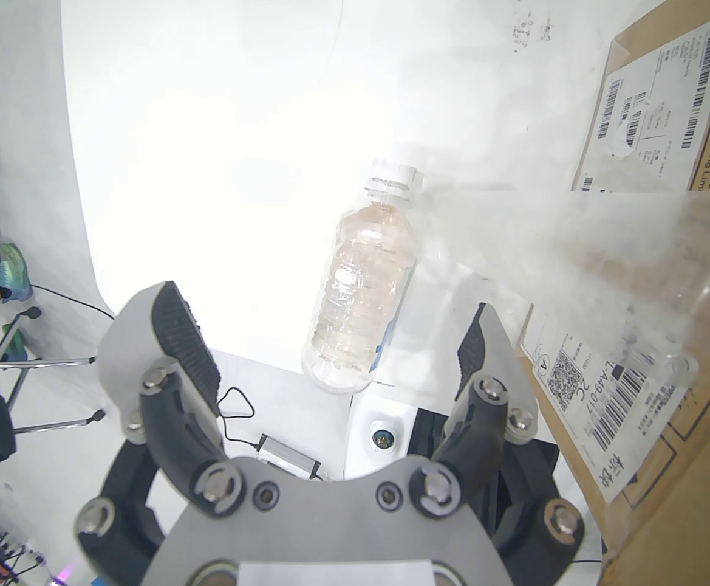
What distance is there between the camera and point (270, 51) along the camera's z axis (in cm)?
20.9

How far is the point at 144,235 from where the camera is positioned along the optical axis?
11.43 inches

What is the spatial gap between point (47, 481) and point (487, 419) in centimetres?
318.0

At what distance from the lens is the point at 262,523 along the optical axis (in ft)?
0.165

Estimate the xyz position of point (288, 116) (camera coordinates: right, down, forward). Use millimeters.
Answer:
(-53, -141, 224)

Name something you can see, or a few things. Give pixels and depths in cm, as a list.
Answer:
- worktop [208, 149]: 24.5 cm

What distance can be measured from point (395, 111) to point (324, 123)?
0.054m

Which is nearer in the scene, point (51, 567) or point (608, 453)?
point (608, 453)

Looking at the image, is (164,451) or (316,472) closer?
(164,451)

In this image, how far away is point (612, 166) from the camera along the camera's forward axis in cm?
16.5

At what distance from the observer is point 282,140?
23.2 cm

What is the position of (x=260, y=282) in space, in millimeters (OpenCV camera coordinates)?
(-95, -10, 285)

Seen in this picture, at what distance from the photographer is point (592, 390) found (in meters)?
0.153

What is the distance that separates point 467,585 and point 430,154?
0.231 m

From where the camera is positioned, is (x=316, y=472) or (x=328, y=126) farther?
(x=316, y=472)

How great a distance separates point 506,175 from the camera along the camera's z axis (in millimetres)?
213

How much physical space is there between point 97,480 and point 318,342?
241.2 cm

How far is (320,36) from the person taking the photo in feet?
0.656
